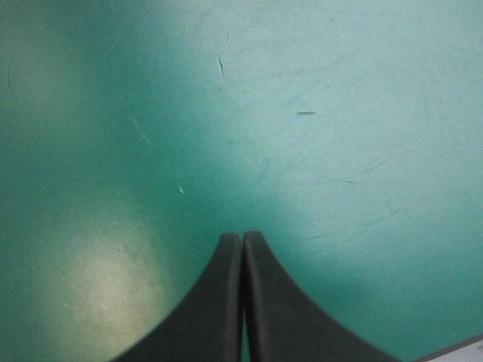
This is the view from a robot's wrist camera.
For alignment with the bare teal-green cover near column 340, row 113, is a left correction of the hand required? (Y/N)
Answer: N
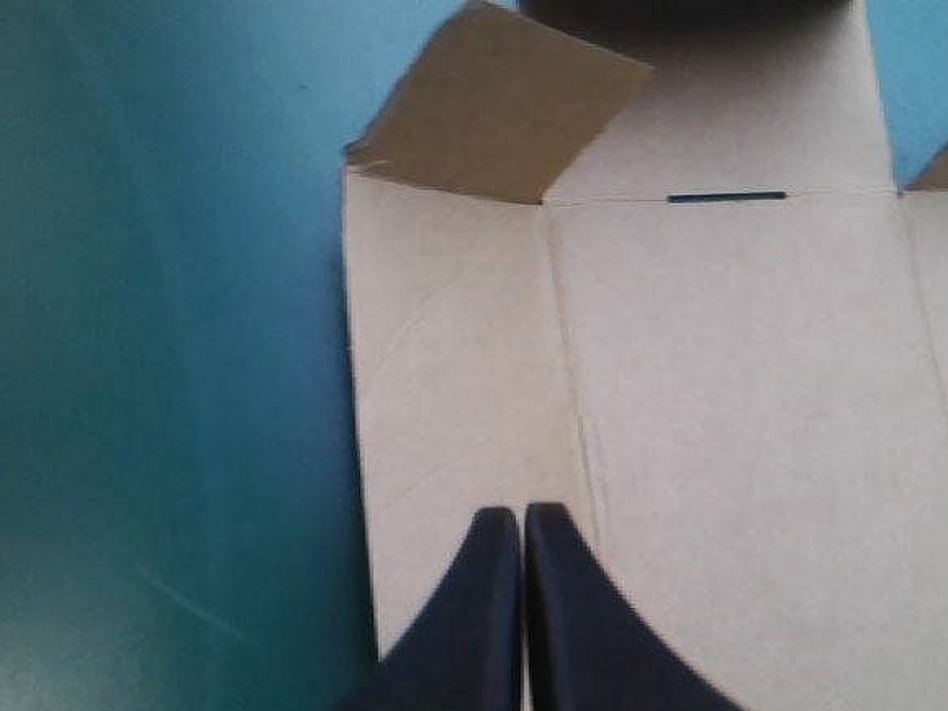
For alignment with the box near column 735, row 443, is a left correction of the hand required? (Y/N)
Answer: N
